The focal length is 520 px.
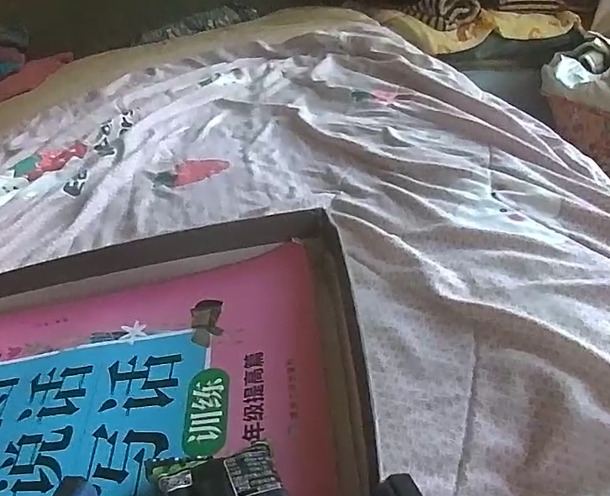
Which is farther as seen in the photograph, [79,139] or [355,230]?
[79,139]

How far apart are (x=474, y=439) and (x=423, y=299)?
84 mm

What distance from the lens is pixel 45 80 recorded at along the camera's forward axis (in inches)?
61.22

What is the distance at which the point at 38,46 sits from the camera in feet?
5.85

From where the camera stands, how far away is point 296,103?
1.987 feet

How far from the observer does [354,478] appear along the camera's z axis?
175 mm

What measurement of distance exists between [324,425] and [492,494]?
0.242ft

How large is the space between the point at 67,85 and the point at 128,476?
137.9 cm

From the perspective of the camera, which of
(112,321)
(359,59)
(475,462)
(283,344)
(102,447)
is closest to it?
(475,462)

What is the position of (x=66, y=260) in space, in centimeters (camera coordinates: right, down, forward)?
(-15.0, 0.4, 30.3)

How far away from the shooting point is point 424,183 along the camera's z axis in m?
0.36

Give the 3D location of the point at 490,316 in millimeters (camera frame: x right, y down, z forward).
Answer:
(87, 29, 230)

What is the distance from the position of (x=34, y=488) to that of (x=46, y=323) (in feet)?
0.42

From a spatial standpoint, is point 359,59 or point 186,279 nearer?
point 186,279

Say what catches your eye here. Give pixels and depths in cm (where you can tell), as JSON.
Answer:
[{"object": "shallow dark box", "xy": [352, 350]}, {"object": "pink book", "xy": [272, 299], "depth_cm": 26.9}]

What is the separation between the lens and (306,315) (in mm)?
254

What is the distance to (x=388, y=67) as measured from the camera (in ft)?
2.16

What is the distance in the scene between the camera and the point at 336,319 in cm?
24.5
